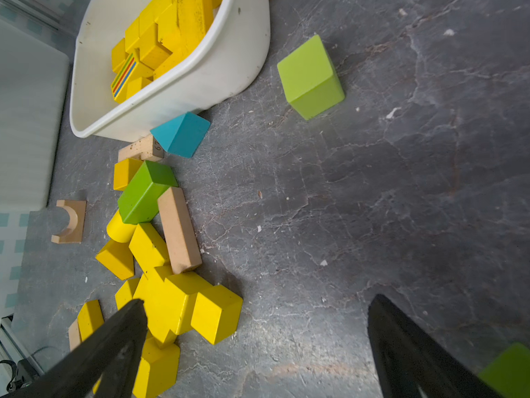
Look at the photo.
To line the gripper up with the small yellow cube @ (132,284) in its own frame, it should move 131 millimeters left and 110 millimeters down.
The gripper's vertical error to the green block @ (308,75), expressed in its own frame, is 81 millimeters up.
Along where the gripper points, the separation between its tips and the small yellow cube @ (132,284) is 112 millimeters.
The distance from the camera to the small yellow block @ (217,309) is 163 millimeters.
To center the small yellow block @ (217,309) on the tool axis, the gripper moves 27 millimeters left and 58 millimeters down.
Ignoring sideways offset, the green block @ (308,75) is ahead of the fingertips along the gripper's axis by 90 millimeters.
